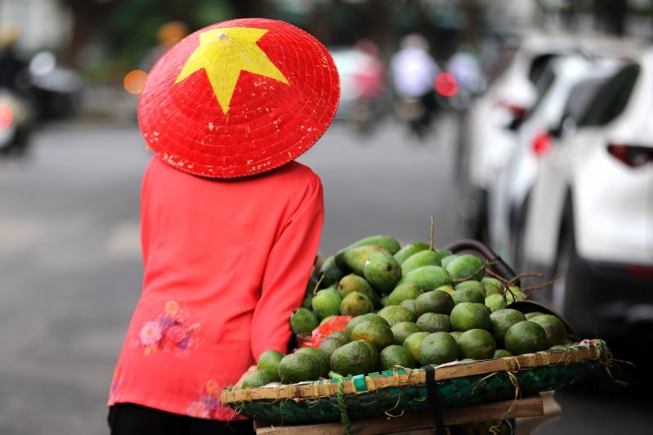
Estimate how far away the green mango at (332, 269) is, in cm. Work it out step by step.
Edges: (321, 286), (345, 274)
Actual size ~ 7.9 cm
Size in pixels = sqrt((345 - 321)**2 + (286 - 274)**2) = 27 px
Focal length ~ 1850 px
Depth = focal length * actual size / size in pixels = 1850 * 7.9 / 27 = 541.3 cm
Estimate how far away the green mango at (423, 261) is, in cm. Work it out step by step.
Edges: (401, 266), (439, 256)
Actual size ~ 11.7 cm
Size in pixels = sqrt((439 - 401)**2 + (266 - 256)**2) = 39 px
Depth = focal length * actual size / size in pixels = 1850 * 11.7 / 39 = 555.0 cm
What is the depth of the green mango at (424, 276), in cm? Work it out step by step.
Edges: (399, 284), (447, 272)
Actual size ~ 14.2 cm
Size in pixels = sqrt((447 - 399)**2 + (284 - 272)**2) = 49 px
Depth = focal length * actual size / size in pixels = 1850 * 14.2 / 49 = 536.1 cm
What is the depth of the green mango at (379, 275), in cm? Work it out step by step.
Edges: (367, 258), (395, 286)
Actual size ~ 11.2 cm
Size in pixels = sqrt((395 - 367)**2 + (286 - 258)**2) = 40 px
Depth = focal length * actual size / size in pixels = 1850 * 11.2 / 40 = 518.0 cm
